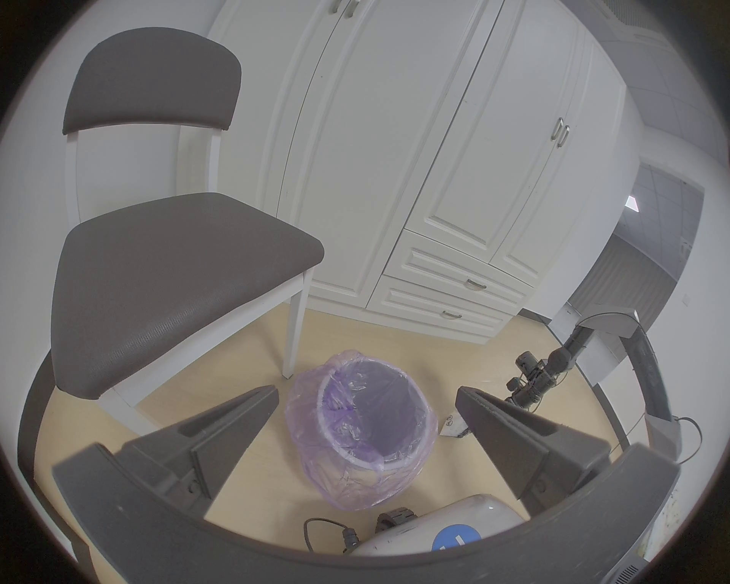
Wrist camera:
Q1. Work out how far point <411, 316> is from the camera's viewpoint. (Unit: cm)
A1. 86.2 cm

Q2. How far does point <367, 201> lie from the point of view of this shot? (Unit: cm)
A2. 56.4 cm

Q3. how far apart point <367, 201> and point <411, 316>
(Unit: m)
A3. 0.522 m

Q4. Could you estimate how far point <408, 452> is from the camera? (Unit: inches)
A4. 10.8 in

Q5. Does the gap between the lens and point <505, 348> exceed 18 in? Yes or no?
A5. Yes

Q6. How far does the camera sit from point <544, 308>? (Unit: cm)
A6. 169.8 cm

